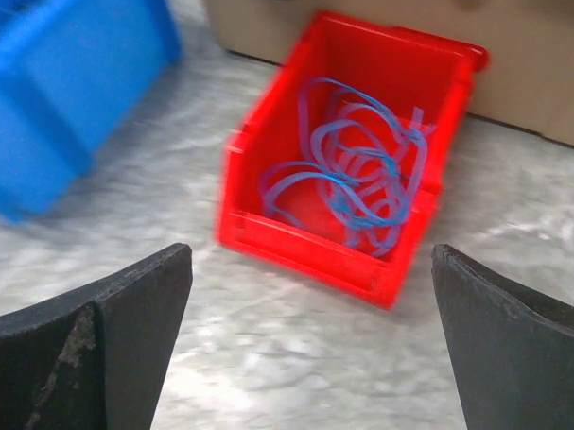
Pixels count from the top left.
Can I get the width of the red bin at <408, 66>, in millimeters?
122 millimeters

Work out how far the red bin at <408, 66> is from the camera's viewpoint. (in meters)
0.306 meters

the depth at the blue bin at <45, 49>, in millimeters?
253 millimeters

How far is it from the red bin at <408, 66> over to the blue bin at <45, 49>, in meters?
0.242 meters

